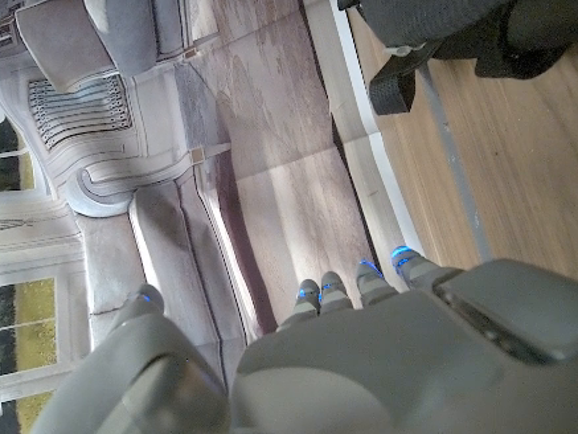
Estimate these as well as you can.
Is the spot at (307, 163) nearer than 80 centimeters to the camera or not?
yes

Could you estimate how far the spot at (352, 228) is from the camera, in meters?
It's 0.423 meters away.

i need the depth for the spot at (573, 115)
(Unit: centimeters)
It's about 15.5 centimeters away.

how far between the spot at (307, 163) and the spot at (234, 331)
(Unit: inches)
approx 11.1 inches

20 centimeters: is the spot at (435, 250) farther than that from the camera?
yes

